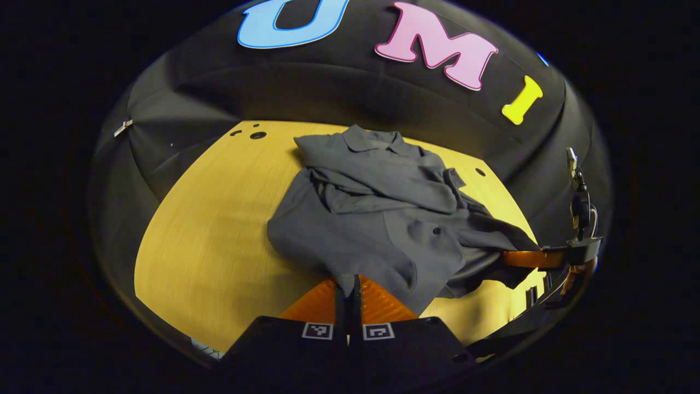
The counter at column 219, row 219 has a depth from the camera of 10 in.
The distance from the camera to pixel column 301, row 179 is 13 in.
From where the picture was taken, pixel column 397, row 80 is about 14 in away.
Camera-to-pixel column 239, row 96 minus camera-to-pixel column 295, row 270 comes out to 7 in.
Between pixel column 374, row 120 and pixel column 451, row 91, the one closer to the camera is pixel column 451, row 91.
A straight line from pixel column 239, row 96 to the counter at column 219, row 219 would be 19 in long.
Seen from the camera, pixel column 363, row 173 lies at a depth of 13 in.
